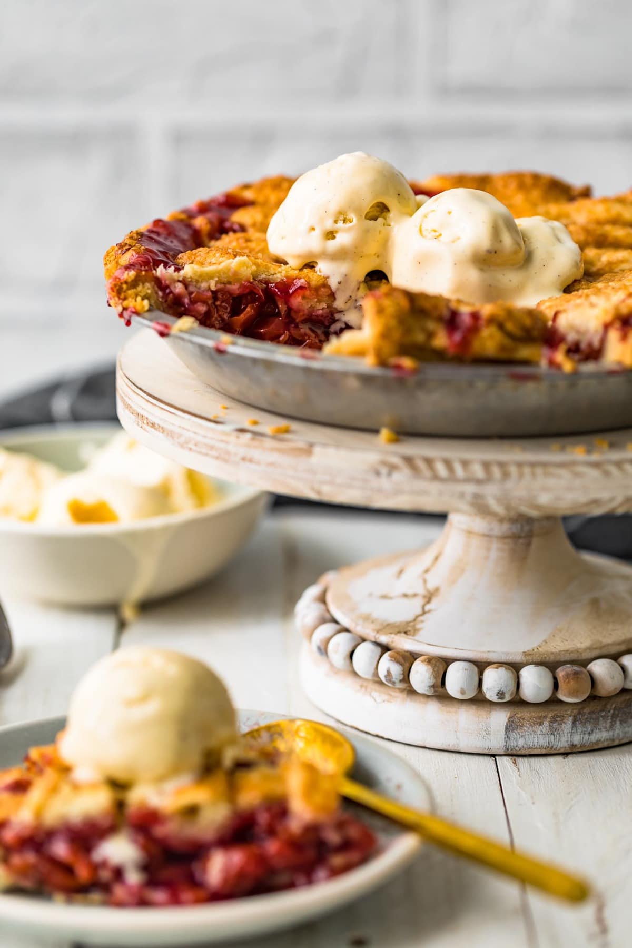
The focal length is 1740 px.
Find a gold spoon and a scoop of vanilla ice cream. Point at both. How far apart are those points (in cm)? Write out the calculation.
Gold spoon: pixel (425, 824), depth ~ 50.2 cm
Scoop of vanilla ice cream: pixel (482, 252), depth ~ 59.7 cm
Gap across the image ~ 17.9 cm
Depth gap = 59.7 - 50.2 = 9.5 cm
Straight-line distance = sqrt(gap across the image**2 + depth gap**2) = sqrt(17.9**2 + 9.5**2) = 20.3 cm
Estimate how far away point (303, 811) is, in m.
0.498
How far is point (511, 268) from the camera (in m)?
0.613
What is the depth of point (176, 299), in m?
0.615
